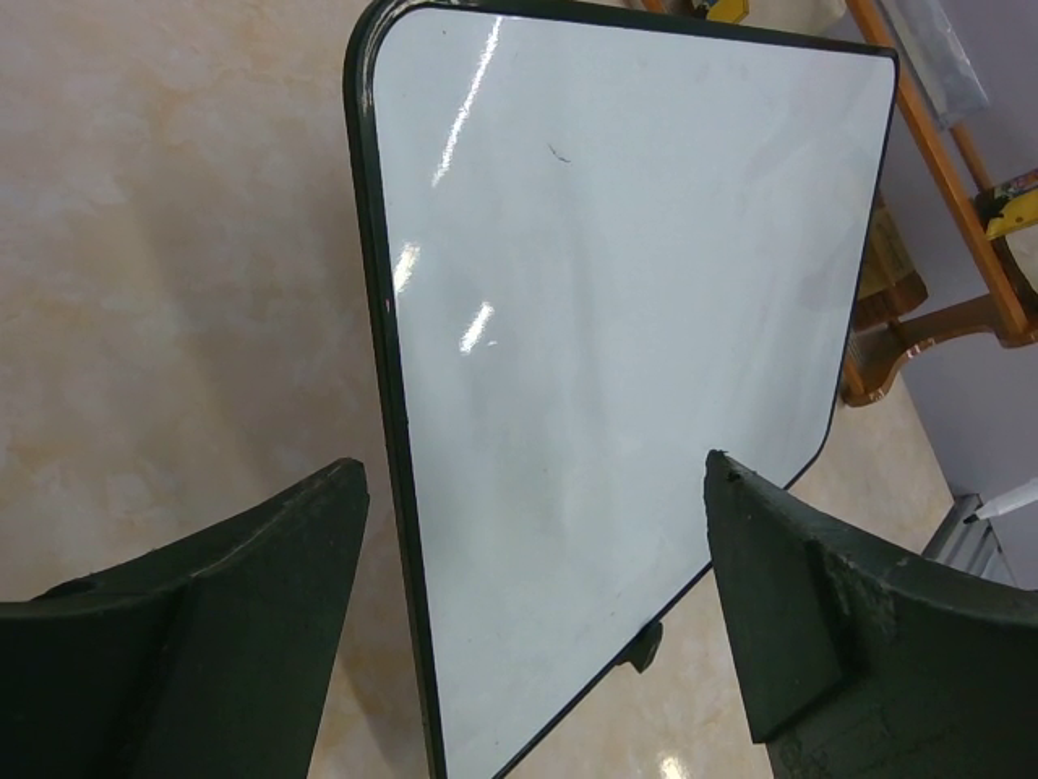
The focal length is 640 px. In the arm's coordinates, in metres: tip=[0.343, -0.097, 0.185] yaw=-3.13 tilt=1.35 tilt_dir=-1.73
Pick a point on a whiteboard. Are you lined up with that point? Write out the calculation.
Whiteboard: at (613, 218)
Going straight down, the gripper lands at: (415, 517)
Error right in the picture: about 0.045 m
Error up in the picture: about 0.105 m
Picture right, in the arm's axes = (cos(yaw), sin(yaw)) = (cos(-3.13), sin(-3.13)) = (-1.000, -0.012)
Picture up, in the arm's axes = (-sin(yaw), cos(yaw)) = (0.012, -1.000)
Move = error right * picture right + error up * picture up = 0.045 * (-1.000, -0.012) + 0.105 * (0.012, -1.000) = (-0.044, -0.106) m
Goal = tip + move = (0.343, -0.097) + (-0.044, -0.106) = (0.299, -0.203) m
Length of the move = sqrt((-0.044)^2 + (-0.106)^2) = 0.115 m
Lined up (within 0.02 m)? 0.115 >= 0.02, so no
